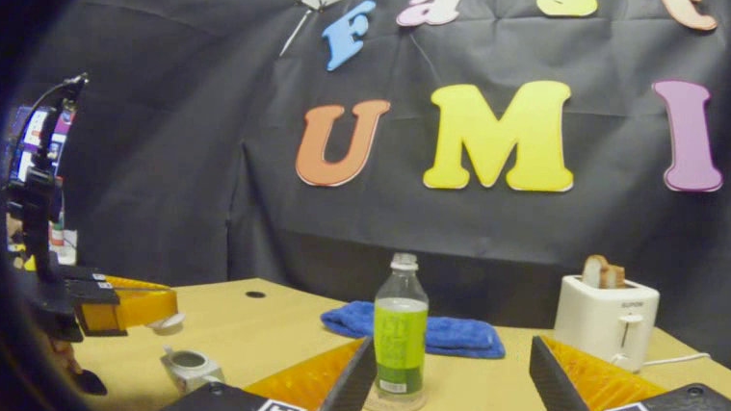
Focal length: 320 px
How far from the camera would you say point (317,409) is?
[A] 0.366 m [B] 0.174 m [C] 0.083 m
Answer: [C] 0.083 m
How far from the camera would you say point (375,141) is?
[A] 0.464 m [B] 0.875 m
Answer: [B] 0.875 m
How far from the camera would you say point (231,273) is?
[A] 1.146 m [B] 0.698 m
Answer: [A] 1.146 m
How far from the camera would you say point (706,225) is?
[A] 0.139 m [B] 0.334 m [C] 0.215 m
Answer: [B] 0.334 m
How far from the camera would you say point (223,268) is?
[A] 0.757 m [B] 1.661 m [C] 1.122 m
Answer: [C] 1.122 m
